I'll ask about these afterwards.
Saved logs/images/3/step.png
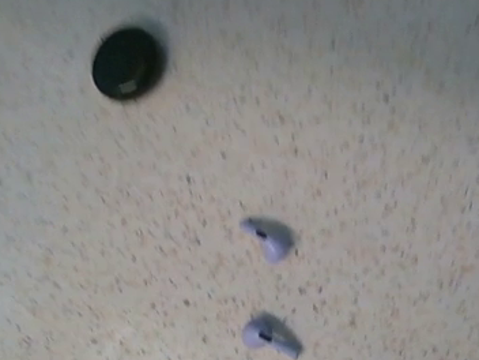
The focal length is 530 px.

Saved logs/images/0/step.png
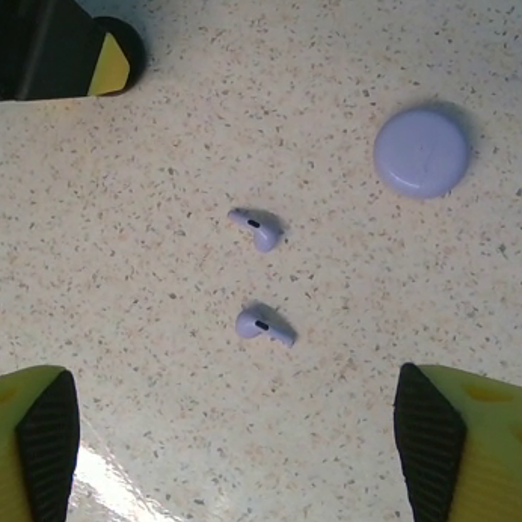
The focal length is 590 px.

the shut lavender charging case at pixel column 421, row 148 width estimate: 48 mm
